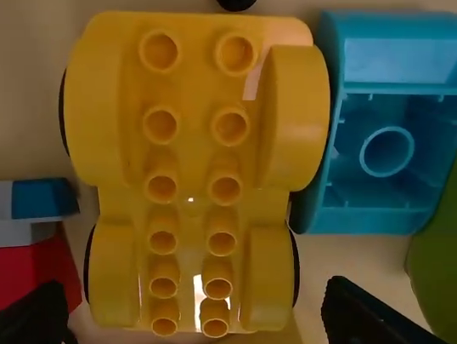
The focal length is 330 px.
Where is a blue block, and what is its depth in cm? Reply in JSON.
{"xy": [379, 217], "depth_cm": 9.3}
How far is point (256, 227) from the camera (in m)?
0.09
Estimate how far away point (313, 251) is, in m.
0.12
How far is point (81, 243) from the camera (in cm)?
12.2
